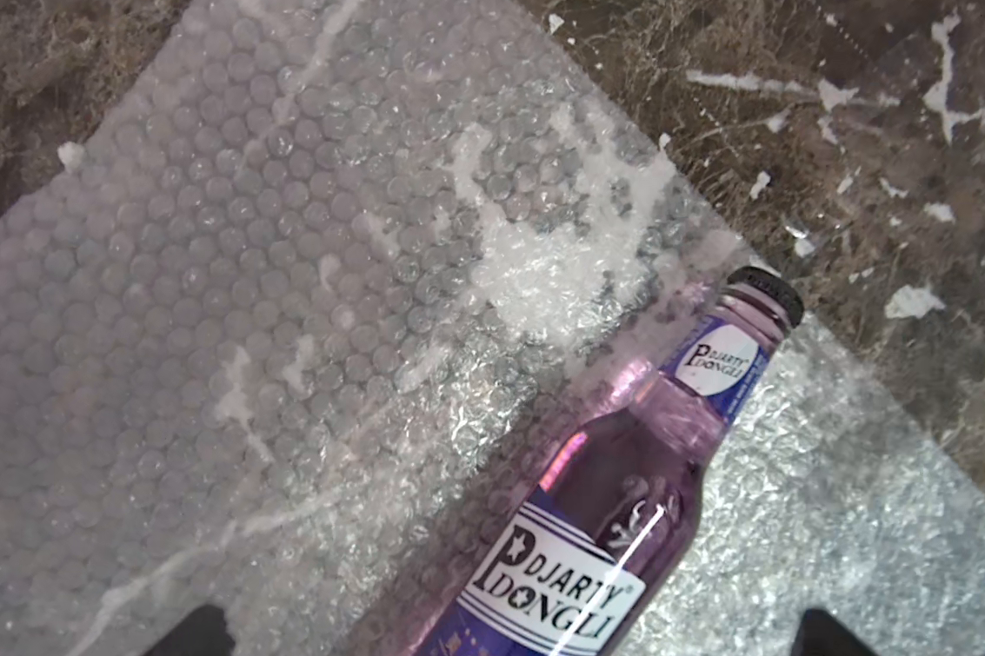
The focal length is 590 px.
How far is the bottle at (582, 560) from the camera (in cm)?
17.7
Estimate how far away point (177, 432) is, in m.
0.219
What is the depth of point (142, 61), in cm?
22.0
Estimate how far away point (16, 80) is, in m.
0.215
